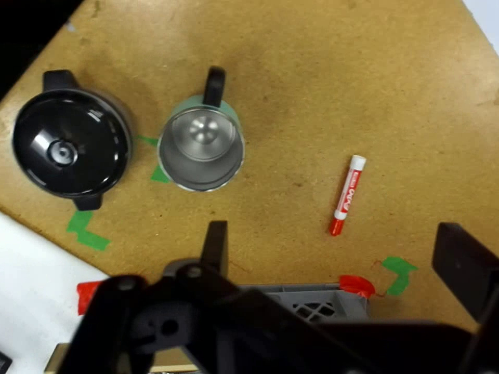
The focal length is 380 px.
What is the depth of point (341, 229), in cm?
56.3
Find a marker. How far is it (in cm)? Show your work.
Position in the image: (347, 195)
Edge pixels: (333, 236), (360, 155)
Size in pixels = √((360 - 333)² + (236 - 155)²) = 85 px
True size ≈ 12.2 cm
Distance from the camera = focal length · true size / size in pixels = 380 · 12.2 / 85 = 54.5 cm
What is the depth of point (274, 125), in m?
0.497
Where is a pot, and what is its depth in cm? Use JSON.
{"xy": [70, 143], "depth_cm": 39.9}
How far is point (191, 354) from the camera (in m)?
0.113
